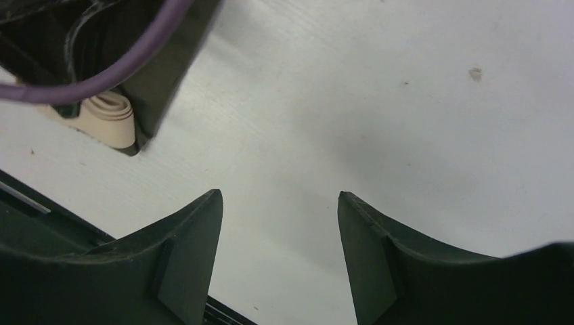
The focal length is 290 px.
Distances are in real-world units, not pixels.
pixel (428, 77) to pixel (250, 68) straight line - 14 centimetres
3D distance between pixel (326, 76) and pixel (20, 208) - 34 centimetres
pixel (428, 77) distance from viewpoint - 23 centimetres
pixel (20, 208) depth - 30 centimetres
distance camera to pixel (257, 36) - 23 centimetres
pixel (150, 268) range from camera - 7 centimetres
pixel (150, 268) to pixel (257, 36) dist - 20 centimetres
